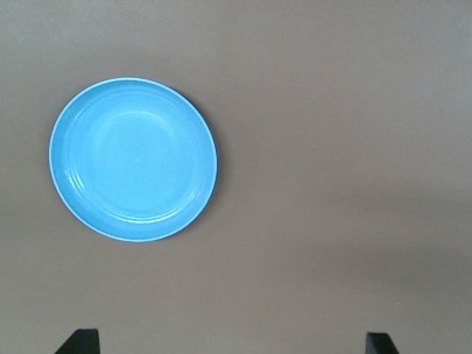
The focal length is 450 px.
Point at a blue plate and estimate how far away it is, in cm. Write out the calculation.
Position in the image: (132, 154)
Edges: (50, 160), (216, 160)
Apparent span = 216 - 50 = 166 px
Actual span ~ 19.7 cm
Distance from the camera = focal length * actual span / apparent span = 450 * 19.7 / 166 = 53.4 cm
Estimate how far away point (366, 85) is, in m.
0.542
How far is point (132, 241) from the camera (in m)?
0.580
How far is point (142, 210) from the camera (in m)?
0.565
